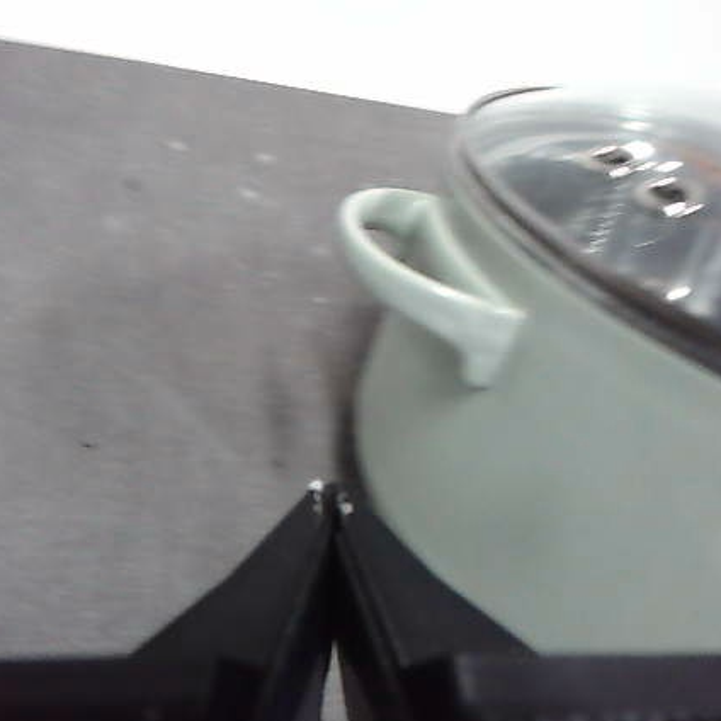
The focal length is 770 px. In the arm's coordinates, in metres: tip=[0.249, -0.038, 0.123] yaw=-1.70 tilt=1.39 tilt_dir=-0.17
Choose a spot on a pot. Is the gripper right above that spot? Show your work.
Pot: pixel (611, 393)
Where the gripper would land: below the image
Offset right in the image ≈ 0.064 m
Offset up in the image ≈ 0.048 m
Image right, in the arm's axes = (cos(yaw), sin(yaw)) = (cos(-1.70), sin(-1.70)) = (-0.129, -0.992)
Image up, in the arm's axes = (-sin(yaw), cos(yaw)) = (0.992, -0.129)
Move = offset right · image right + offset up · image up = 0.064 · (-0.129, -0.992) + 0.048 · (0.992, -0.129) = (0.039, -0.070) m
Target = tip + move = (0.249, -0.038) + (0.039, -0.070) = (0.288, -0.108) m
Distance to move = √(0.039² + (-0.070)²) = 0.080 m
Lined up (within 0.02 m)? 0.080 ≥ 0.02, so no
